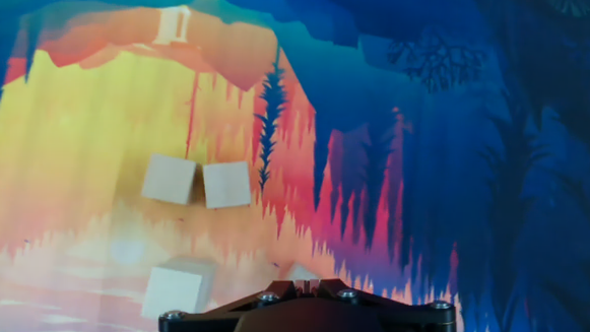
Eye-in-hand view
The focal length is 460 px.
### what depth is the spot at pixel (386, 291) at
Maybe 34.4 cm.

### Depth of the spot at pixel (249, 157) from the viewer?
The depth is 34.8 cm.

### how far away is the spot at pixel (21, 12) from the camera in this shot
34.6 cm, roughly.

